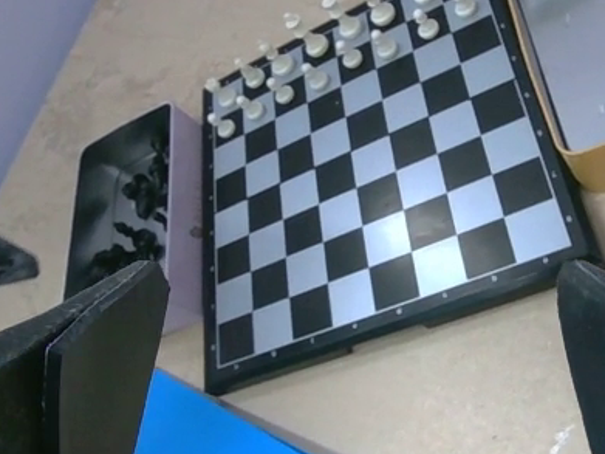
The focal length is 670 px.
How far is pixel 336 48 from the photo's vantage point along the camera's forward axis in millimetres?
525

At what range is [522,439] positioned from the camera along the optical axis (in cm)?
35.9

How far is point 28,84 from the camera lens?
2.726 feet

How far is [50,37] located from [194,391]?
543mm

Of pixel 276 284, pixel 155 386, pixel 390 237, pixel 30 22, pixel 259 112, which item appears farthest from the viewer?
pixel 30 22

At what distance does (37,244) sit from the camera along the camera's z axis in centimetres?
70.3

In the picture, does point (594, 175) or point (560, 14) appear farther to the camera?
point (560, 14)

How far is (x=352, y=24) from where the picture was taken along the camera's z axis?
533 millimetres

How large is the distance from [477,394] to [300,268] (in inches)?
5.96

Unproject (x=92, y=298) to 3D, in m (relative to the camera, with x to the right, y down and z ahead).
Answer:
(-0.036, 0.012, 0.120)

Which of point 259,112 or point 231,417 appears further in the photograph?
point 259,112

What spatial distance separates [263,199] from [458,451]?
0.238 meters

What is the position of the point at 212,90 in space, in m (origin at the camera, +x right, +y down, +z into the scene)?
(-0.074, -0.115, 0.574)

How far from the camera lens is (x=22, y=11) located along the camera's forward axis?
81.8 cm

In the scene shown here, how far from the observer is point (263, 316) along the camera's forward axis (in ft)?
1.557

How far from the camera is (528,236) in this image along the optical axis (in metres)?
0.385

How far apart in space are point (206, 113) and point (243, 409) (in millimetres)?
265

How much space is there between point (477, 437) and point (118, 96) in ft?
1.733

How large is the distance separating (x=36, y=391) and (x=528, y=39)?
41.3 centimetres

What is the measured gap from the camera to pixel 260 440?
0.439 meters

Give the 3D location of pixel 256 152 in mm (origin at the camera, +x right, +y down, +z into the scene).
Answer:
(-36, -60, 546)

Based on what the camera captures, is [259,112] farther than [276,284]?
Yes

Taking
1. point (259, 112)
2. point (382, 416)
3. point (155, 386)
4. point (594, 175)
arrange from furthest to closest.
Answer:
point (259, 112) > point (155, 386) > point (382, 416) > point (594, 175)
